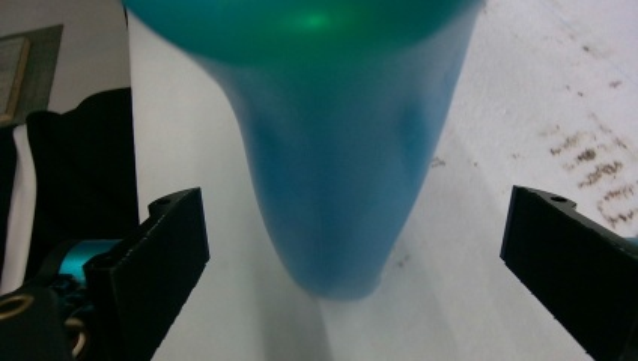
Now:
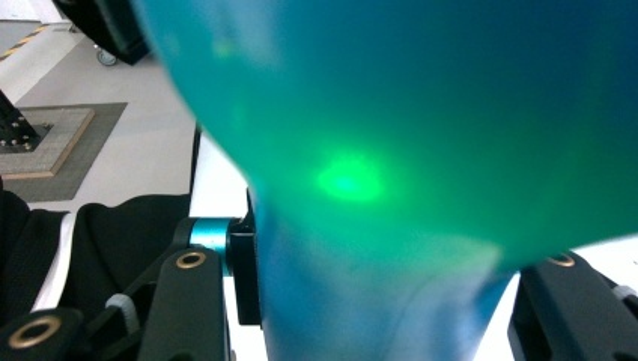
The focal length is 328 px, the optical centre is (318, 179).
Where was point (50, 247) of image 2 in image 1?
[8, 155]
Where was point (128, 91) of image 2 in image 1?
[59, 9]
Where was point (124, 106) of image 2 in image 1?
[60, 28]
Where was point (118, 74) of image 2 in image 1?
out of view
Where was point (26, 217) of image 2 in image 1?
out of view
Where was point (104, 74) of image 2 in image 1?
out of view
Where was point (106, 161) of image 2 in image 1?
[62, 94]
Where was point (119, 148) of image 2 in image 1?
[72, 77]
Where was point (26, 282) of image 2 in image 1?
out of view
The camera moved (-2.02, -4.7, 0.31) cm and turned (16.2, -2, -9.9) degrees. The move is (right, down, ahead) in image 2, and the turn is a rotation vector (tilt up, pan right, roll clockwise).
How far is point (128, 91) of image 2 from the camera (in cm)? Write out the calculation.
In image 1: (59, 9)
Lens distortion: small
With the camera's turn undone = (59, 9) rotated by (-16.2, 2, 9.9) degrees = (125, 82)
Parallax in y = 82 - 91 = -9 px, too small to triangulate
Depth by eye ≈ 164.6 cm
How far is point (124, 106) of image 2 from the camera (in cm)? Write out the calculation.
In image 1: (60, 28)
Lens distortion: small
With the camera's turn undone = (60, 28) rotated by (-16.2, 2, 9.9) degrees = (120, 97)
Parallax in y = 97 - 106 = -9 px, too small to triangulate
Depth by eye ≈ 154.5 cm
